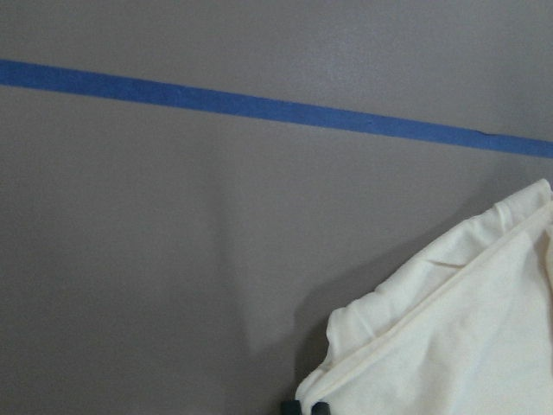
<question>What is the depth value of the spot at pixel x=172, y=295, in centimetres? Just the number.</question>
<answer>15.7</answer>
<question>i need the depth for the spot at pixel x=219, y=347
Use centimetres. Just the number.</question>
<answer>16.0</answer>
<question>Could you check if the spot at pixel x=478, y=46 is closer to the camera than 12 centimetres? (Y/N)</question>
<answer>N</answer>
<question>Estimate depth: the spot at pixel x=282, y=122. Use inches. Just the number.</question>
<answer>7.1</answer>
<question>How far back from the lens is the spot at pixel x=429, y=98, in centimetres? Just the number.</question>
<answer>20.6</answer>
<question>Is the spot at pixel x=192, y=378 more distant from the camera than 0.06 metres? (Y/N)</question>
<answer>Y</answer>
